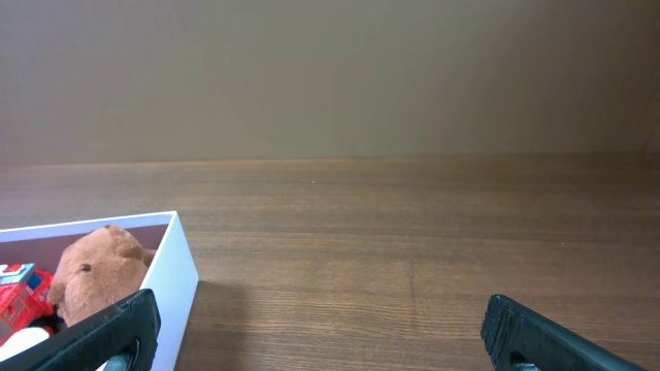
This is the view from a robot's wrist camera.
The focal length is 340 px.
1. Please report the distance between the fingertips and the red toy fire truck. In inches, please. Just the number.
13.0
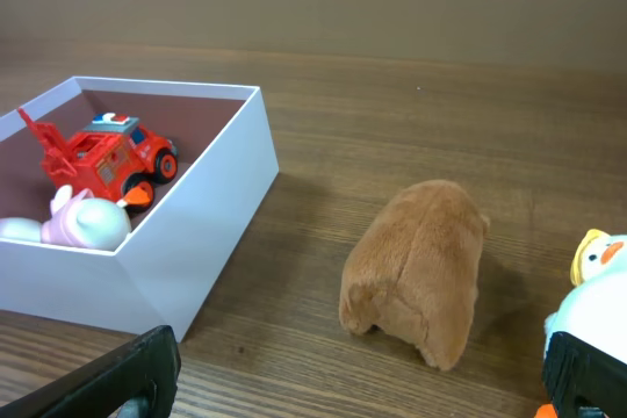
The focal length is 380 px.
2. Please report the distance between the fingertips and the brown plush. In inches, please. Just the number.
4.1
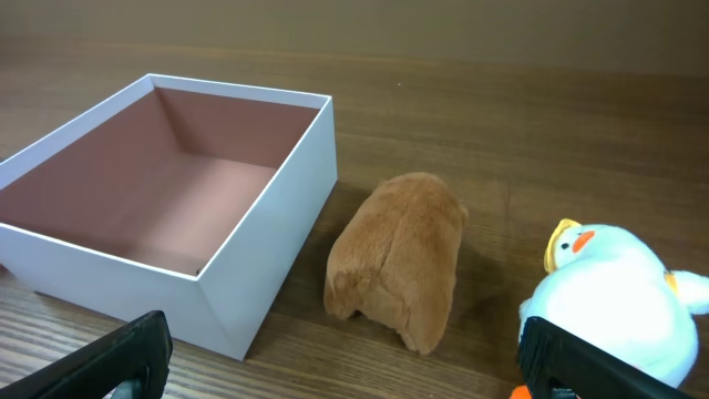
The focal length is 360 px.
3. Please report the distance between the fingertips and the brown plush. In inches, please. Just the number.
4.1
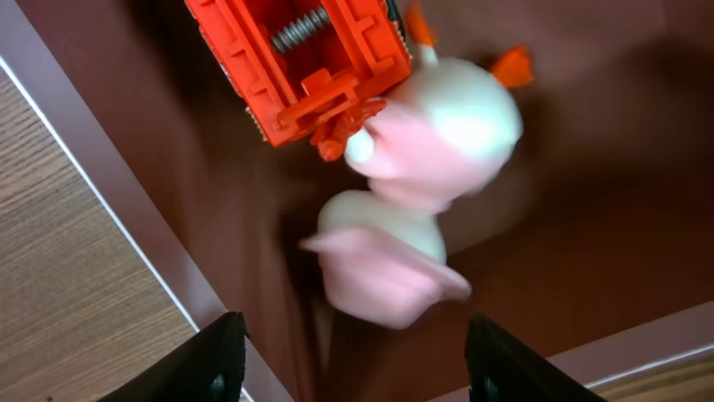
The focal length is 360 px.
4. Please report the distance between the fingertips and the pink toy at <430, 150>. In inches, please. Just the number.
2.4
